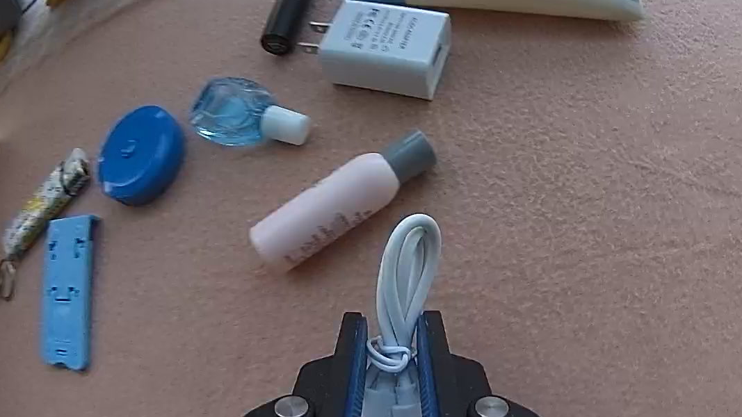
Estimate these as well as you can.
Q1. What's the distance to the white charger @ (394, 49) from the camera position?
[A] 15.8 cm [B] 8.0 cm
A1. [A] 15.8 cm

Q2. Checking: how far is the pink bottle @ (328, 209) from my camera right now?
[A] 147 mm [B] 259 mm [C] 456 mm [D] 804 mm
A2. [A] 147 mm

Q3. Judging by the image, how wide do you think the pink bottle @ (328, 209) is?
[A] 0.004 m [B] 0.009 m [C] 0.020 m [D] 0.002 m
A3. [C] 0.020 m

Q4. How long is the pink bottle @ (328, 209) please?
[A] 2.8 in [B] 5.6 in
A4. [A] 2.8 in

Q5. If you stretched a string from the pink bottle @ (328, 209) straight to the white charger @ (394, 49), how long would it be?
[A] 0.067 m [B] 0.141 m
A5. [A] 0.067 m

